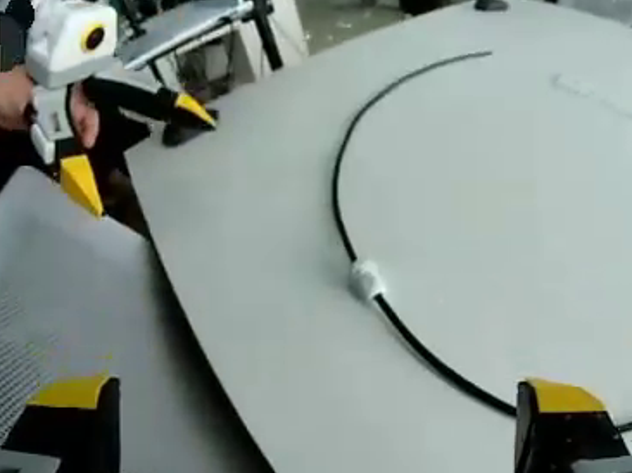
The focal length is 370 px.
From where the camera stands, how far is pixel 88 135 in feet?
0.888

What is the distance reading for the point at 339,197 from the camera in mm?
362

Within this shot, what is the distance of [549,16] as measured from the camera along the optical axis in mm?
686

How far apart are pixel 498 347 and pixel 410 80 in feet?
1.447

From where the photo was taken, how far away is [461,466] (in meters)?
0.171

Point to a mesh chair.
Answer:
[63, 297]

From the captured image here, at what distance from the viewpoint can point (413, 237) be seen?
0.304 metres

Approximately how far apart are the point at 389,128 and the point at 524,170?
176 millimetres

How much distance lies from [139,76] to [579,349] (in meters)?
0.432

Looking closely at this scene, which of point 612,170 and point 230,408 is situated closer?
point 230,408

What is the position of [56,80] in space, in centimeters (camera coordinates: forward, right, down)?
(20.9, -20.0, -11.6)

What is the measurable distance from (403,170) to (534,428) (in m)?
0.324

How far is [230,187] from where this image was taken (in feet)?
1.373

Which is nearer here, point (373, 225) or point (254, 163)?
point (373, 225)

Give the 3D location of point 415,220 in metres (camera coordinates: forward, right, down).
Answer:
(0.318, 0.089, -0.014)

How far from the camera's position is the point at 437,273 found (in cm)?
27.3

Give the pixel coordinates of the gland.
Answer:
(368,280)

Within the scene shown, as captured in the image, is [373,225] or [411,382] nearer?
[411,382]

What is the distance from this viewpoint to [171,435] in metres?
0.210
